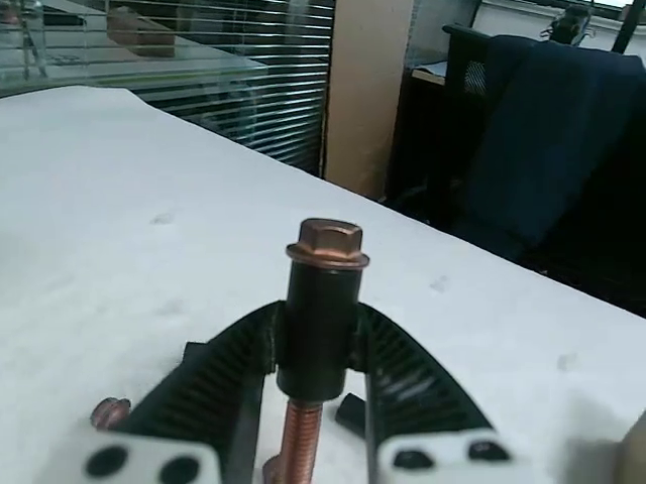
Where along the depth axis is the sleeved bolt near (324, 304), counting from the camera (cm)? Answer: 11.1 cm.
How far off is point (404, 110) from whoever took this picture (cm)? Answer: 142.0 cm.
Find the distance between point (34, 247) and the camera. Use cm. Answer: 33.4 cm.
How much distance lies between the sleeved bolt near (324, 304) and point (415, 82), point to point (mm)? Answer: 1480 mm.
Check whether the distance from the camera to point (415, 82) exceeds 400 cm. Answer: No.
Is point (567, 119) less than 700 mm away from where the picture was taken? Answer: Yes.
